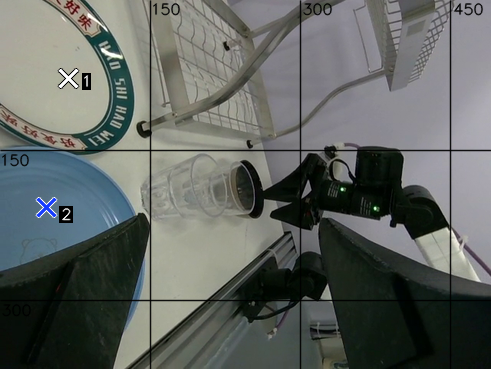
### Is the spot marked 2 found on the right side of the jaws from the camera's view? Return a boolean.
False

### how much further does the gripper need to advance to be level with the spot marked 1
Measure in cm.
Approx. 21.9 centimetres.

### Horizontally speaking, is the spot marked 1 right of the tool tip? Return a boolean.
False

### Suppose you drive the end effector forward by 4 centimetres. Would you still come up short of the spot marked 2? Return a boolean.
True

